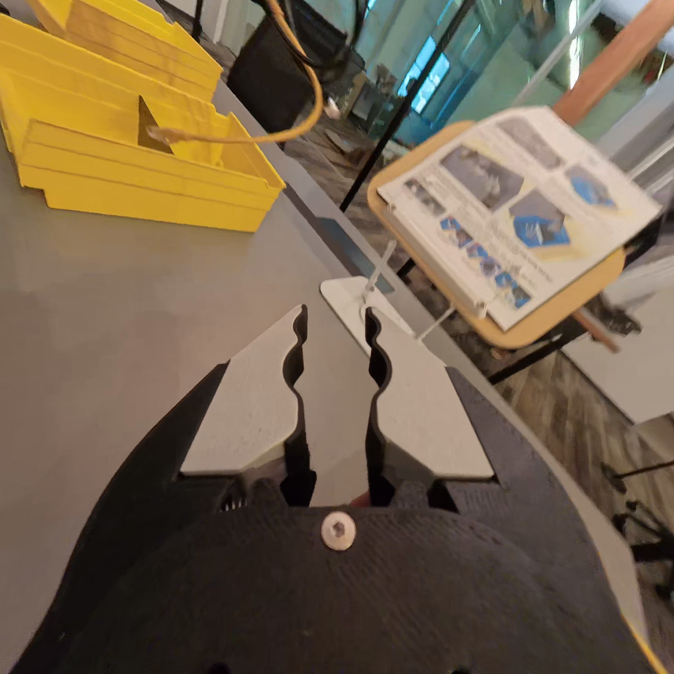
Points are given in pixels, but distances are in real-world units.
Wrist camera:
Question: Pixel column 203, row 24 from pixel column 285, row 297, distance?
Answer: Approximately 5.61 meters.

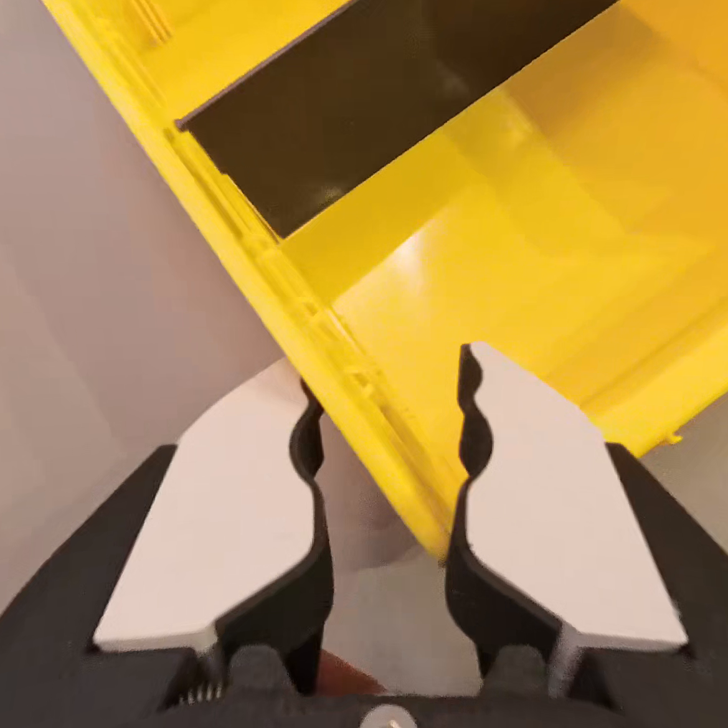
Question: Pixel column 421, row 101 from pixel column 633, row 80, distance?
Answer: Approximately 0.09 meters.

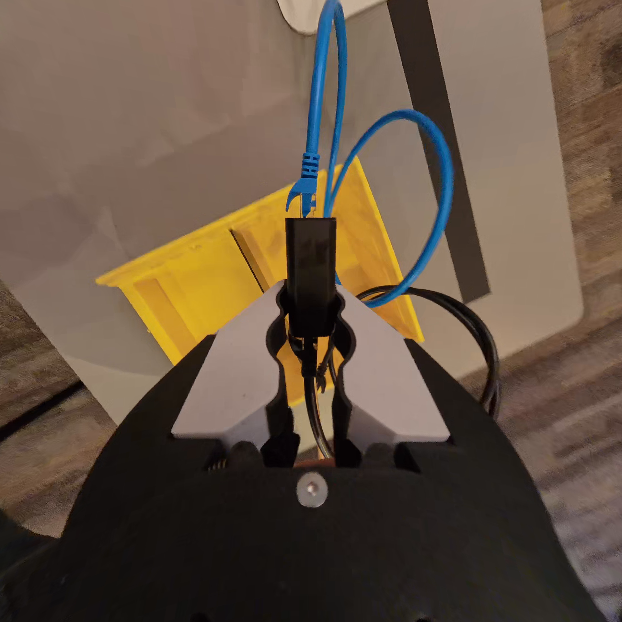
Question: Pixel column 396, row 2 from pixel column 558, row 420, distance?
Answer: Approximately 1.90 meters.

